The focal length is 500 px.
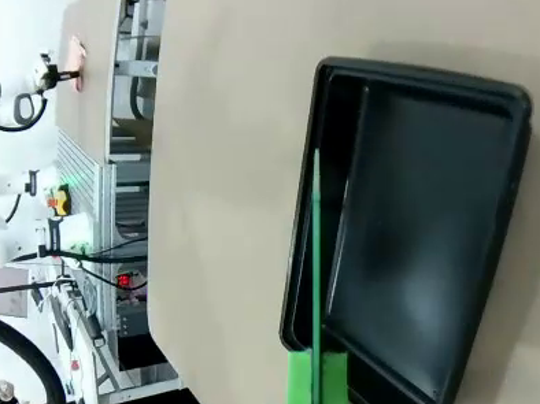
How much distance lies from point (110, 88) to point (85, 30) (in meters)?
0.480

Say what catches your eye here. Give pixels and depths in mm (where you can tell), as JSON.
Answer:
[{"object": "tray", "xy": [420, 237], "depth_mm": 254}, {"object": "BCB", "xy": [317, 263]}]

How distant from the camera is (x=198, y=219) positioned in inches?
19.65

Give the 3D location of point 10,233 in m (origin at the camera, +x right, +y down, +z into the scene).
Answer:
(-0.823, 0.082, 1.398)

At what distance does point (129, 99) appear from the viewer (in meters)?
1.721

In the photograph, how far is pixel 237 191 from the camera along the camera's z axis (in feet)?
1.392

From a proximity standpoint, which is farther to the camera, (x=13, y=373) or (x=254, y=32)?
(x=13, y=373)

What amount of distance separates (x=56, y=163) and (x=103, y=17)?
3.441 ft

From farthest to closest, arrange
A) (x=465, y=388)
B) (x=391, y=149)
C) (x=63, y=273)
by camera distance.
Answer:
(x=63, y=273)
(x=391, y=149)
(x=465, y=388)

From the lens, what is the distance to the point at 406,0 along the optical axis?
25.8cm

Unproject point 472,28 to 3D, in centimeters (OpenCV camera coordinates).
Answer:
(10.0, -9.0, 22.2)

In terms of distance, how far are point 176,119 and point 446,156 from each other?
36.8cm

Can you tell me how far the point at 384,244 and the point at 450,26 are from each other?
0.129m

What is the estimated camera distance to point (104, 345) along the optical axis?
1.669 meters

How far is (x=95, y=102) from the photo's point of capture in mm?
1517

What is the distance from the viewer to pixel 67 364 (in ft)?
6.829

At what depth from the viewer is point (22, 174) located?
2.137 meters

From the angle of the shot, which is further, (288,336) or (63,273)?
(63,273)
